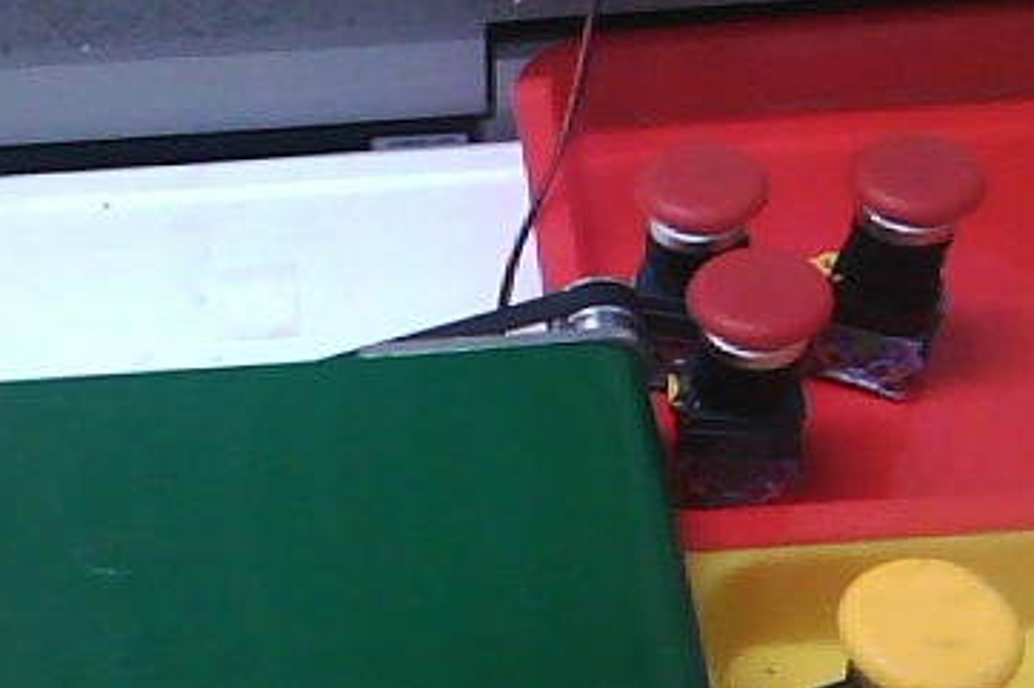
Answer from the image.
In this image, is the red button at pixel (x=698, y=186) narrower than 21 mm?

no

